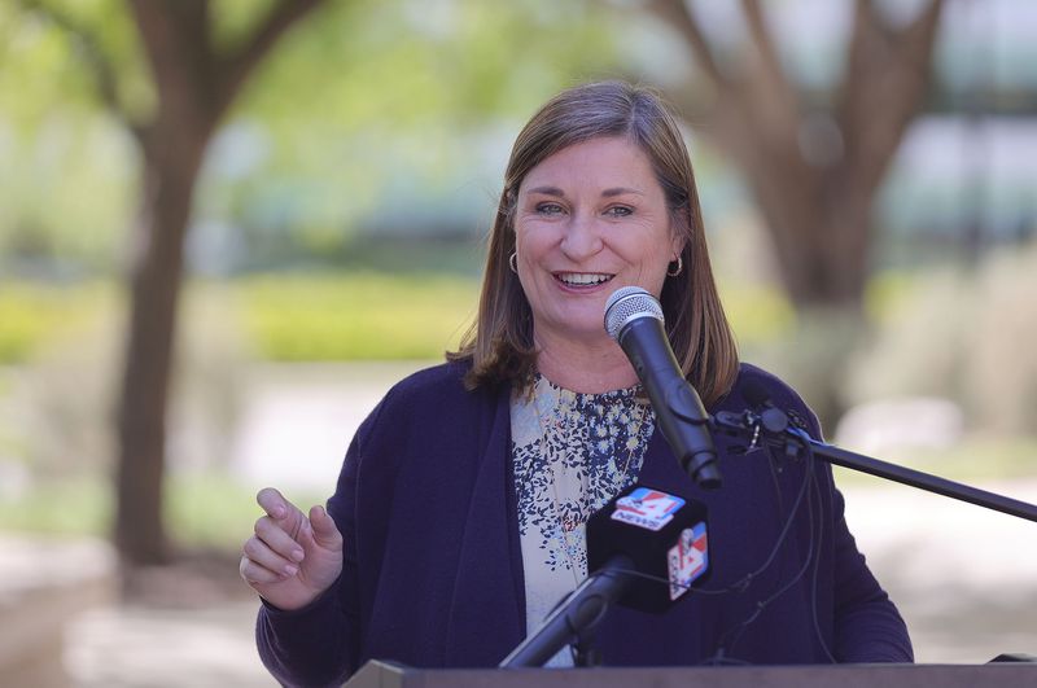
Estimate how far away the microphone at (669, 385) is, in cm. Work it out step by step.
Edges: (619, 289), (717, 485)
Actual span across the line of sight ≈ 17.9 cm
Apparent span = √((717 - 619)² + (485 - 289)²) = 219 px
Focal length ≈ 6150 px
Depth = focal length × actual span / apparent span = 6150 × 17.9 / 219 = 502.7 cm
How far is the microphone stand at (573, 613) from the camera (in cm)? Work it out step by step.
Edges: (515, 669), (625, 560)
Actual span across the line of sight ≈ 12.6 cm
Apparent span = √((625 - 515)² + (669 - 560)²) = 155 px
Depth = focal length × actual span / apparent span = 6150 × 12.6 / 155 = 499.9 cm
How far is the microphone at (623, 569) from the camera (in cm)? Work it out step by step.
Edges: (500, 667), (706, 508)
Actual span across the line of sight ≈ 21.3 cm
Apparent span = √((706 - 500)² + (667 - 508)²) = 260 px
Depth = focal length × actual span / apparent span = 6150 × 21.3 / 260 = 503.8 cm
